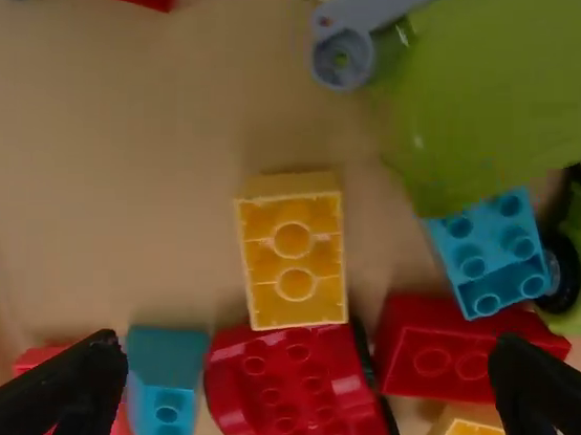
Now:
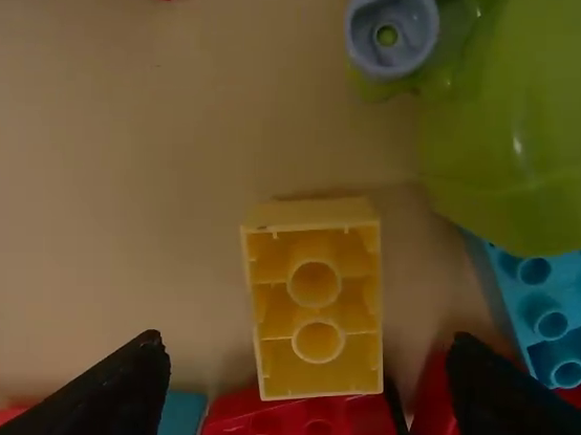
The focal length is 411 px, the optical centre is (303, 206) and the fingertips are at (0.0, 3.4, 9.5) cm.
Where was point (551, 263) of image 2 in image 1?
[472, 221]
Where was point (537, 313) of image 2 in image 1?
[462, 260]
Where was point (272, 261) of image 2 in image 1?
[259, 224]
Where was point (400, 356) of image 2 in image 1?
[364, 297]
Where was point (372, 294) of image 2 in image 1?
[337, 247]
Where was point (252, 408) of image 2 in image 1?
[245, 338]
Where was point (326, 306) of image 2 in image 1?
[302, 257]
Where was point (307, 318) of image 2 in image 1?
[287, 267]
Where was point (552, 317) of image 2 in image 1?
[473, 262]
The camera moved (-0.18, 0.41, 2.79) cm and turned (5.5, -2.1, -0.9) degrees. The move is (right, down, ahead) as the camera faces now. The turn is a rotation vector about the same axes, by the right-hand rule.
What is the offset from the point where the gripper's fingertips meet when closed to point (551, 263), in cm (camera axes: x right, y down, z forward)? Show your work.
Match in image 1: (472, 221)
Lens distortion: small
With the camera's turn undone = (472, 221) rotated by (-5.5, 2.1, 0.9) degrees = (491, 264)
Shift in x = 491 - 551 = -60 px
Pixels from centre = 491 - 303 = 188 px
Depth = (focal length * move right - pixels from centre * move ahead) / shift = (411 * (-0.18) - 188 * 2.79) / (-60) = (-73.98 - 524.52) / (-60) = -598.5 / (-60) = 10.0 cm
Right of the camera = (x - centre x) * depth / focal length = (551 - 303) * 10.0 / 411 = 6.0 cm
Down from the camera = (y - centre y) * depth / focal length = (263 - 206) * 10.0 / 411 = 1.4 cm
From the fingertips = (right, down, depth) - fingertips = (6.0, 1.4, 10.0) - (0.0, 3.4, 9.5) = (6.0, -2.0, 0.5) cm
Between the fingers? no
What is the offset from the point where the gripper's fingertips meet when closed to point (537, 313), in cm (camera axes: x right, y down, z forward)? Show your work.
Match in image 1: (462, 260)
Lens distortion: small
With the camera's turn undone = (462, 260) rotated by (-5.5, 2.1, 0.9) degrees = (481, 305)
Shift in x = 481 - 537 = -56 px
Pixels from centre = 481 - 303 = 178 px
Depth = (focal length * move right - pixels from centre * move ahead) / shift = (411 * (-0.18) - 178 * 2.79) / (-56) = (-73.98 - 496.62) / (-56) = -570.6 / (-56) = 10.2 cm
Right of the camera = (x - centre x) * depth / focal length = (537 - 303) * 10.2 / 411 = 5.8 cm
Down from the camera = (y - centre y) * depth / focal length = (313 - 206) * 10.2 / 411 = 2.7 cm
From the fingertips = (right, down, depth) - fingertips = (5.8, 2.7, 10.2) - (0.0, 3.4, 9.5) = (5.8, -0.7, 0.7) cm
Between the fingers? no
